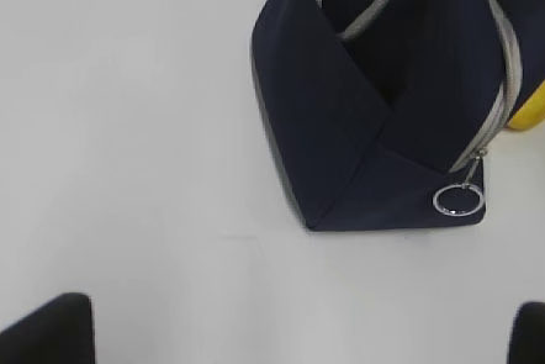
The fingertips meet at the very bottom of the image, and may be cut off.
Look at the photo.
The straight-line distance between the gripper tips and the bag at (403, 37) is 0.262m.
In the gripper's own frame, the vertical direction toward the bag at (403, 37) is up.
